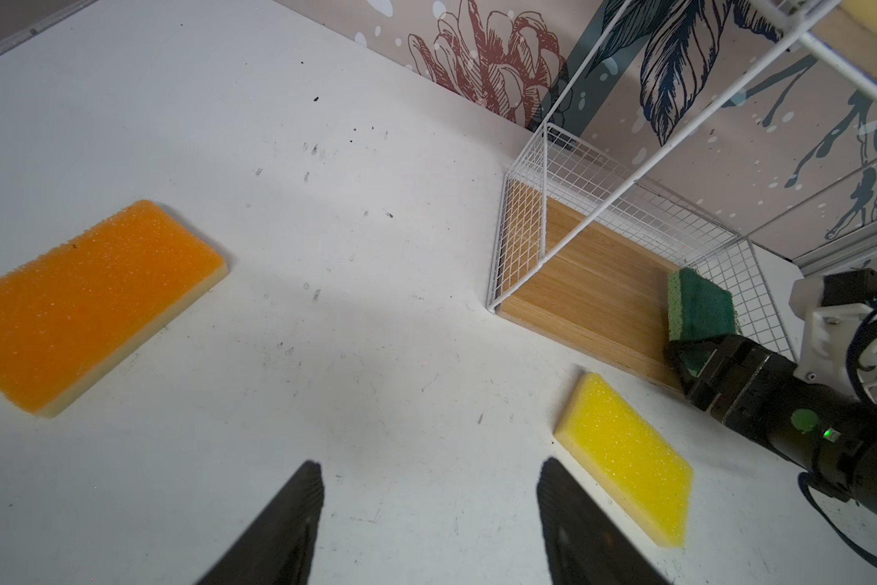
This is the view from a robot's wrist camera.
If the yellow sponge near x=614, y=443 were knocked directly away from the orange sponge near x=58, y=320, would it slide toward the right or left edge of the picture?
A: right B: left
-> A
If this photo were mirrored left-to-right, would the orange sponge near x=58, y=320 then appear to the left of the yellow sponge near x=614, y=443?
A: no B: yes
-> A
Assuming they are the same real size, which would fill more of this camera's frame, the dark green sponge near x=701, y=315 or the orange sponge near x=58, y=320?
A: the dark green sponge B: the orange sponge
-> B
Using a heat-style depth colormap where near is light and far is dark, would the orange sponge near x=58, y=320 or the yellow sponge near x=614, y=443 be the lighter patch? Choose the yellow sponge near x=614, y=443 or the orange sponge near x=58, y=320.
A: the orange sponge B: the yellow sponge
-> A
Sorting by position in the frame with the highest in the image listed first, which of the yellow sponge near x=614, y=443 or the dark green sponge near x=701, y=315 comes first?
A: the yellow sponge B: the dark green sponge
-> B
